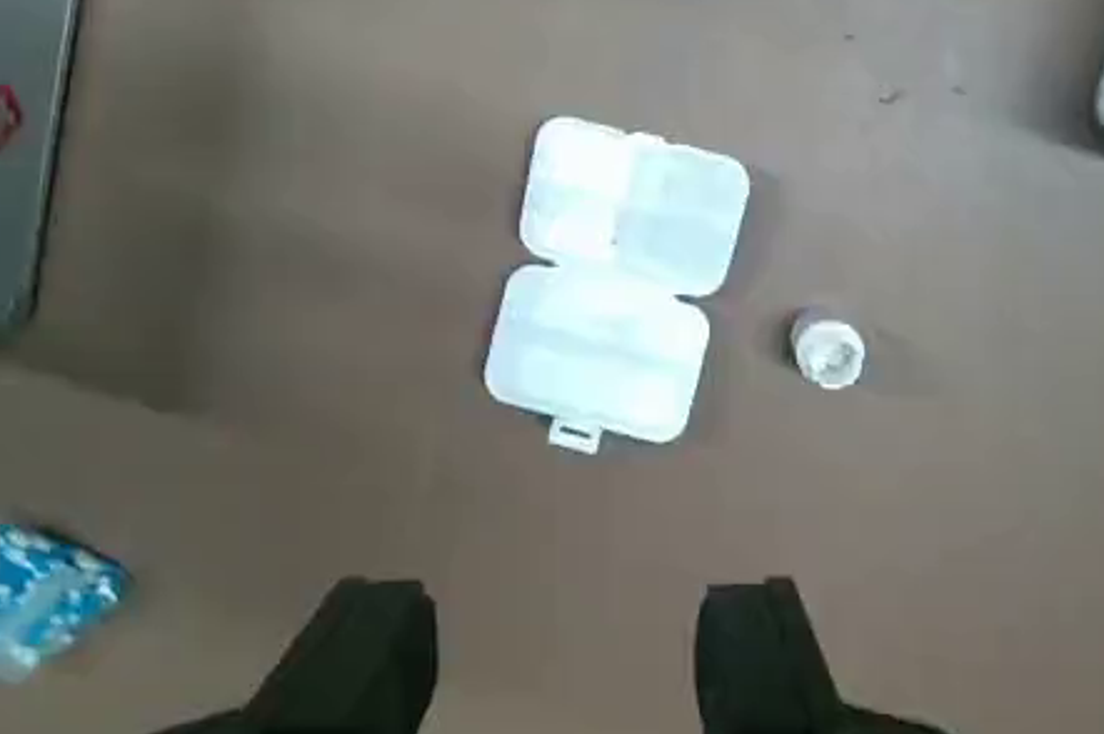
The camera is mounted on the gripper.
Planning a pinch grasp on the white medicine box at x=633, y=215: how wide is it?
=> About 99 mm.
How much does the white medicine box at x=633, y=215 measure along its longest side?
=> About 164 mm.
